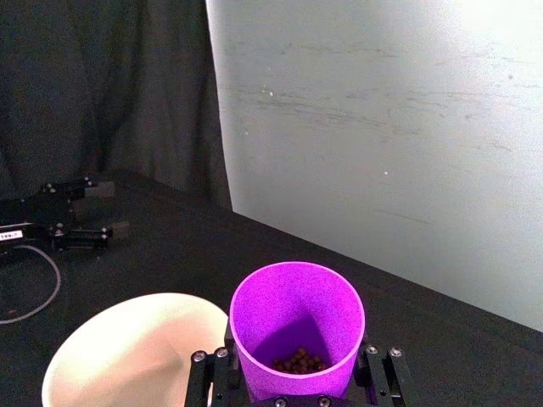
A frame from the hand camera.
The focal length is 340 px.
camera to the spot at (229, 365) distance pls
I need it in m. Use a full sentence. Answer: The z-distance from the camera to the spot at (229, 365) is 0.115 m.
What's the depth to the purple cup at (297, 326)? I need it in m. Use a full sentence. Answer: Relative to the camera, the purple cup at (297, 326) sits at a depth of 0.160 m.
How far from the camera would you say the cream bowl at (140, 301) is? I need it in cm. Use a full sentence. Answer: The camera sees the cream bowl at (140, 301) at a depth of 29.9 cm.
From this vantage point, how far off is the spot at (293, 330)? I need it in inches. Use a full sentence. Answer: Along the camera's viewing axis, the spot at (293, 330) is 6.3 in out.
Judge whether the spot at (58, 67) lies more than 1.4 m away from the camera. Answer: no
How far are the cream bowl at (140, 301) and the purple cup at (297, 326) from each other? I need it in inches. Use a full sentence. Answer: The Euclidean distance from the cream bowl at (140, 301) to the purple cup at (297, 326) measures 7.6 in.
